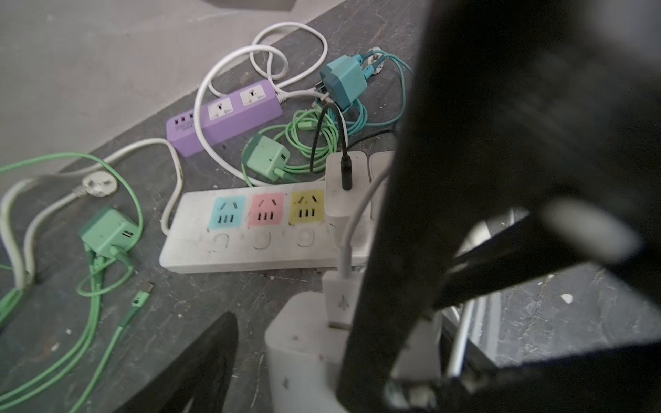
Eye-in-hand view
Determine the displacement, expressed in the gripper frame, that brings the fingertips to the white charger block at pixel (343, 201). Measure in meters. Return JSON. Use signs: + is left and up and forward. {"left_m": -0.010, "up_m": 0.014, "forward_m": 0.078}
